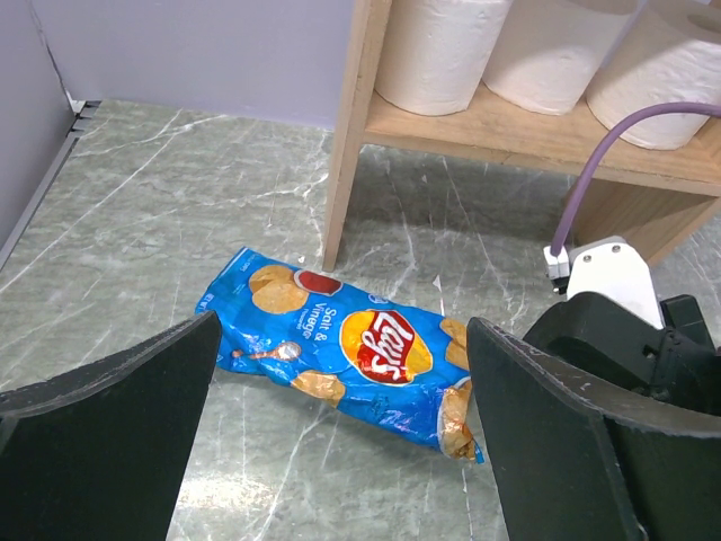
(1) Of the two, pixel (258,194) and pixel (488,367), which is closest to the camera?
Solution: Measured from the camera, the closer of pixel (258,194) and pixel (488,367) is pixel (488,367).
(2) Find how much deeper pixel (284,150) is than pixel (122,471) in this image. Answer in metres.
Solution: With pixel (122,471) set to zero depth, pixel (284,150) sits at 0.581m.
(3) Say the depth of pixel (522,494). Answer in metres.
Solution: The estimated depth of pixel (522,494) from the camera is 0.100m.
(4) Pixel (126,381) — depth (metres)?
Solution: The camera is separated from pixel (126,381) by 0.091m.
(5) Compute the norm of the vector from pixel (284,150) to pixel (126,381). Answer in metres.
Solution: Taking depth into account, pixel (284,150) and pixel (126,381) are 0.620m apart.
